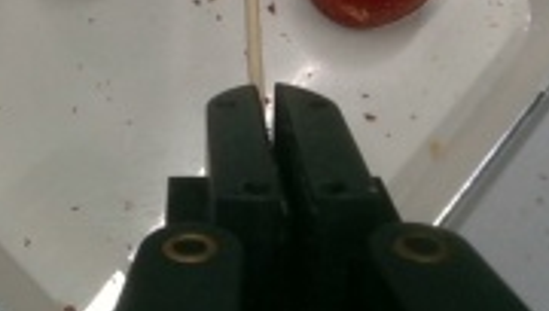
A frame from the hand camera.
Operator: Tell me the distance from the viewpoint to point 266,269.
a) 12.3 cm
b) 7.8 cm
Robot: b) 7.8 cm
Operator: Do you think point 504,297 or point 510,129 is closer to the camera?
a) point 504,297
b) point 510,129
Robot: a) point 504,297
Operator: Estimate how far from the lens point 401,32 is.
a) 27.4 cm
b) 16.1 cm
Robot: b) 16.1 cm
Operator: What's the camera's distance to point 404,68?
a) 51.5 cm
b) 28.4 cm
c) 15.7 cm
Robot: c) 15.7 cm
